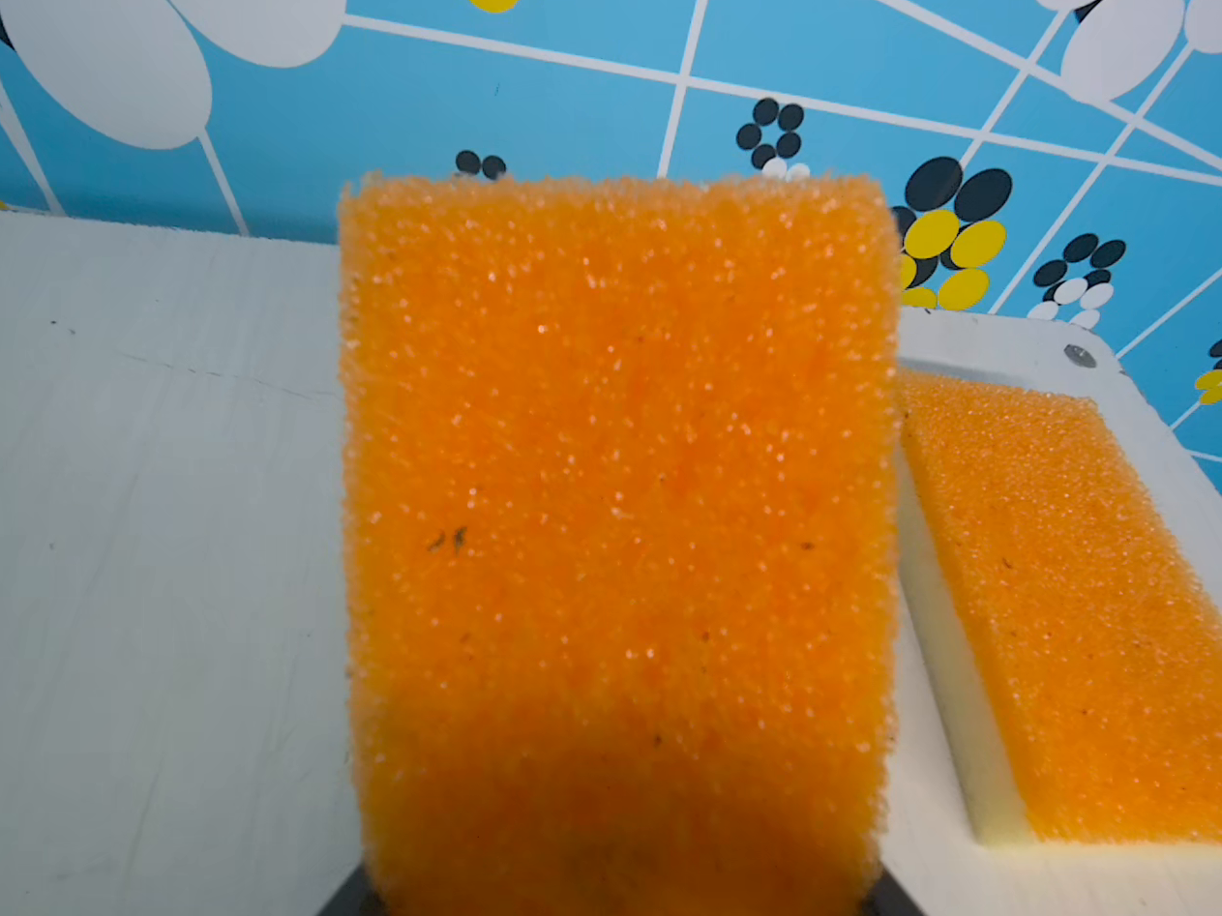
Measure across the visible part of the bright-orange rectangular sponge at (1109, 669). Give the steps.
Physical span: about 11.4 cm
Edge pixels: (1027, 390), (1160, 843)
Apparent span = sqrt((1160 - 1027)^2 + (843 - 390)^2) = 472 px
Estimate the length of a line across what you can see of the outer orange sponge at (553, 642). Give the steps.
Physical span: about 6.5 cm
Edge pixels: (351, 643), (889, 641)
Apparent span = sqrt((889 - 351)^2 + (643 - 641)^2) = 538 px
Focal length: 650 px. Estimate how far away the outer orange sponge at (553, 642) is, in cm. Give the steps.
Distance from the camera = focal length * physical span / apparent span = 650 * 6.5 / 538 = 7.9 cm
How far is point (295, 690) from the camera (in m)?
0.127
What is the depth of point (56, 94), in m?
0.346
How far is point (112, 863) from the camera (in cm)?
10.6
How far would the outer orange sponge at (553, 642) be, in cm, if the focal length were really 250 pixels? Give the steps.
Distance from the camera = focal length * physical span / apparent span = 250 * 6.5 / 538 = 3.0 cm
